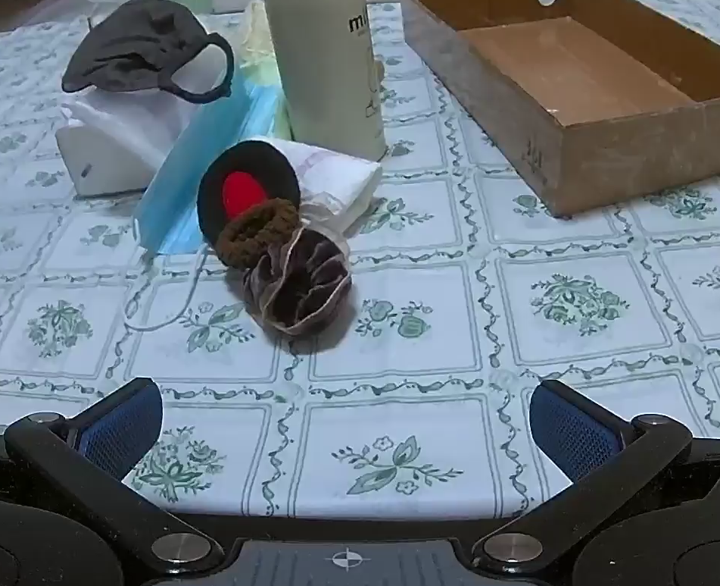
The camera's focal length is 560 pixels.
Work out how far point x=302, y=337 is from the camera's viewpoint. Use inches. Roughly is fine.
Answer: roughly 11 in
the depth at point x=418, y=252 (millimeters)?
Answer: roughly 320 mm
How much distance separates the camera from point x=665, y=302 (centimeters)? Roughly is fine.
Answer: roughly 27 cm
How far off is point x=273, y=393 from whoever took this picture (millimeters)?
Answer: roughly 264 mm
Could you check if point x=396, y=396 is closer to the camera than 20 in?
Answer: yes
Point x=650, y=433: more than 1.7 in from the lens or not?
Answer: yes
